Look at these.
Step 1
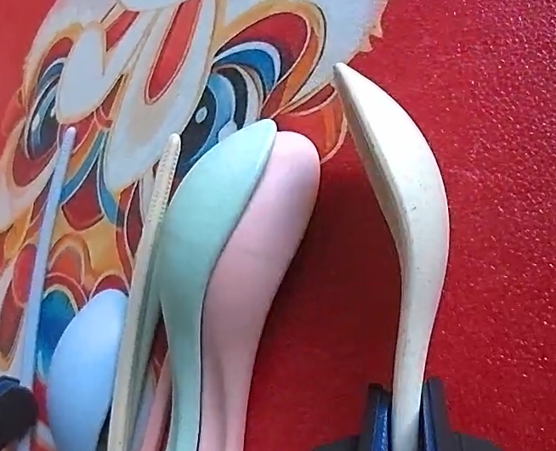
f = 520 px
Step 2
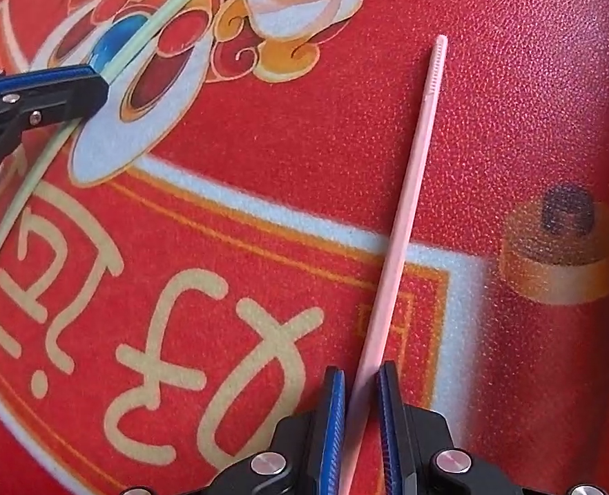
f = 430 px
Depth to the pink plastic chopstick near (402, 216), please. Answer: 13.2 centimetres
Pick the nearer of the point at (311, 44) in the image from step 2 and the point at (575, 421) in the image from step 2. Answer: the point at (575, 421) in the image from step 2
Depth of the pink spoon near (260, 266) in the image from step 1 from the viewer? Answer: 12.9 centimetres
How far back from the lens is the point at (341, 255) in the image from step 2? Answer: 13.5 centimetres
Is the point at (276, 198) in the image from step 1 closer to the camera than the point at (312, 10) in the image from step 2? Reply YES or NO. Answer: YES
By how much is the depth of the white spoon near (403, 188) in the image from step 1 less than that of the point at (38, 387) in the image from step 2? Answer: 4.5 centimetres
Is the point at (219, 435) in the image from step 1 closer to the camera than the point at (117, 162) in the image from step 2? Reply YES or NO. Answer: YES
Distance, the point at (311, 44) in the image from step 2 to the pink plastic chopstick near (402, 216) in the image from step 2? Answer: 7.9 centimetres
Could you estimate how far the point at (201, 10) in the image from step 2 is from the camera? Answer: 17.1 centimetres
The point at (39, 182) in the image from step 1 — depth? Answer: 23.0 centimetres
